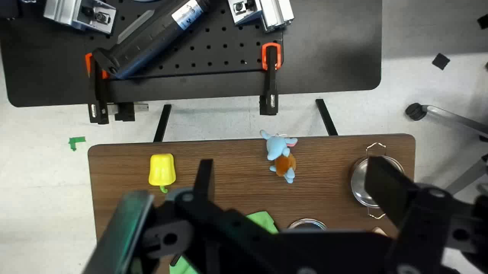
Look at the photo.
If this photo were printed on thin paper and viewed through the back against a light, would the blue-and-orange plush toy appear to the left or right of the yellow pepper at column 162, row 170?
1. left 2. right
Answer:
1
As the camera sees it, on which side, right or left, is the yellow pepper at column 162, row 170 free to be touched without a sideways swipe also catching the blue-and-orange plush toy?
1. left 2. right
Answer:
1
